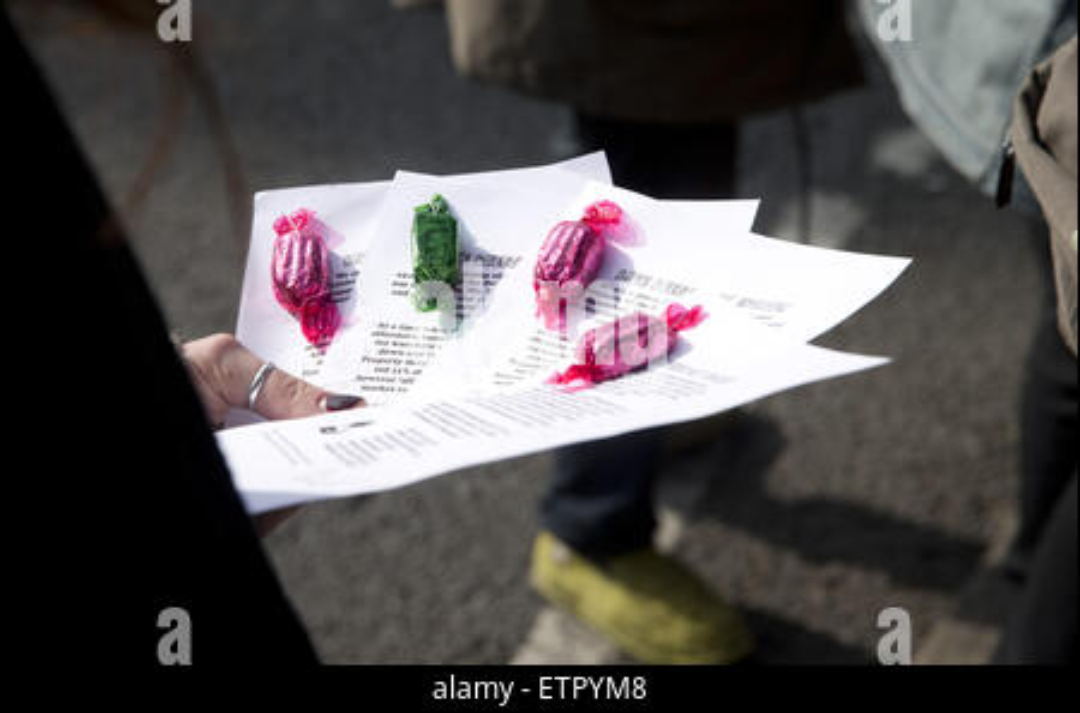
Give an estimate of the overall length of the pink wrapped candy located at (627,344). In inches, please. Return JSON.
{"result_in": 2.3}
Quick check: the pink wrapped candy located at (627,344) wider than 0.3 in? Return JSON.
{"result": true}
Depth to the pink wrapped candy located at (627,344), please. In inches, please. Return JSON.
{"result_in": 23.3}
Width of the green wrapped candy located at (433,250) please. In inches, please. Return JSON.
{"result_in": 0.6}
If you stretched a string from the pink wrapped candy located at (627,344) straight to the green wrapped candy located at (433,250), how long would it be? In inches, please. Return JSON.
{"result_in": 3.0}
